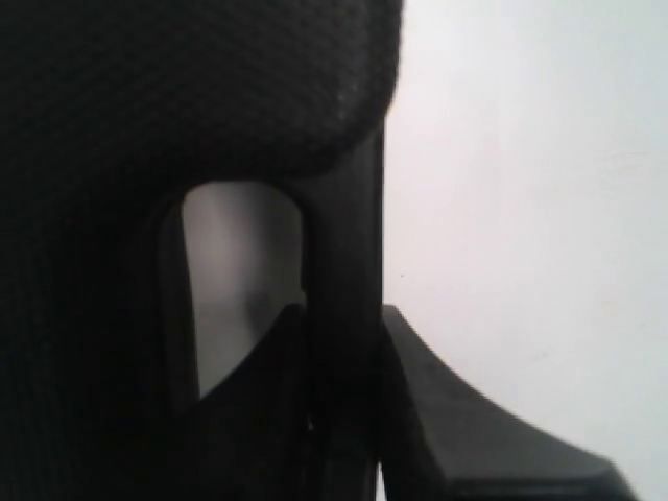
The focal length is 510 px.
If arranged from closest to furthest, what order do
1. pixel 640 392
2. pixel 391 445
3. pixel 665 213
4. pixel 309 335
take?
pixel 391 445 < pixel 309 335 < pixel 665 213 < pixel 640 392

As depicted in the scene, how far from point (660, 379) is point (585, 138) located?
0.304 ft

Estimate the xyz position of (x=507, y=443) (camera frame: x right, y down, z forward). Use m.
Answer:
(0.021, 0.026, 0.063)

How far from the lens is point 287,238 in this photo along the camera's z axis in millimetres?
134

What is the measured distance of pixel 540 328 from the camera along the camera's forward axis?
0.521ft

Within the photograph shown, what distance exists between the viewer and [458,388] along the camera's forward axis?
0.259 ft

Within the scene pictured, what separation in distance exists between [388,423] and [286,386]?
19 millimetres

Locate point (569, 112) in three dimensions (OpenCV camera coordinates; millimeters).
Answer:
(63, -31, 138)

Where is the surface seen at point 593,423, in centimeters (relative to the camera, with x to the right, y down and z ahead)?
(8.8, 6.6, 17.6)

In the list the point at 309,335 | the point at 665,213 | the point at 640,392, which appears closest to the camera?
the point at 309,335

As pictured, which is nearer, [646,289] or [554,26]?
[554,26]

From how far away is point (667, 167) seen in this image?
15.0 cm

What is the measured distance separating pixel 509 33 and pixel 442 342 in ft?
0.28

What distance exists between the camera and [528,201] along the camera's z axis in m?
0.14

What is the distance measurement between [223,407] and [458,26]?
4.00 inches

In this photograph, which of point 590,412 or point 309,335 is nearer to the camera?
point 309,335

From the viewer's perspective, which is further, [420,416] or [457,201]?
[457,201]

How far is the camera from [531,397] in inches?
6.56

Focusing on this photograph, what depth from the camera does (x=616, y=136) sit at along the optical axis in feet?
0.47

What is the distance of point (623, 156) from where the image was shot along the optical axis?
0.15 m

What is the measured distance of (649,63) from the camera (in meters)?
0.14

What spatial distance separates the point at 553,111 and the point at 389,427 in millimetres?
104

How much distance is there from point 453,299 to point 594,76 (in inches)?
2.77
